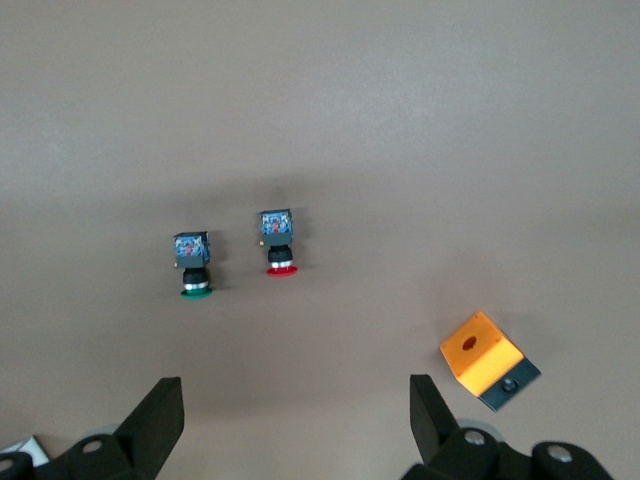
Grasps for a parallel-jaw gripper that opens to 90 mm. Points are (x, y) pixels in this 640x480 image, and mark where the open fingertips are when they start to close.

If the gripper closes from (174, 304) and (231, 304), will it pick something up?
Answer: No

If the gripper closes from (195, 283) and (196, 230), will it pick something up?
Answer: No

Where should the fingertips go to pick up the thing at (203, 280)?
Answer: [[173, 262], [219, 262]]

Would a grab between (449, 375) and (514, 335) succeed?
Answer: Yes

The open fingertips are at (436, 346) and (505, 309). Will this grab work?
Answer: No

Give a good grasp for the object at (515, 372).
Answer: [[452, 376], [522, 343]]

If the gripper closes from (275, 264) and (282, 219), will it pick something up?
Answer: No

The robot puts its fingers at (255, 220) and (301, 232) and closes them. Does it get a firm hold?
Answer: Yes

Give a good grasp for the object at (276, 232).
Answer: [[255, 242], [303, 239]]

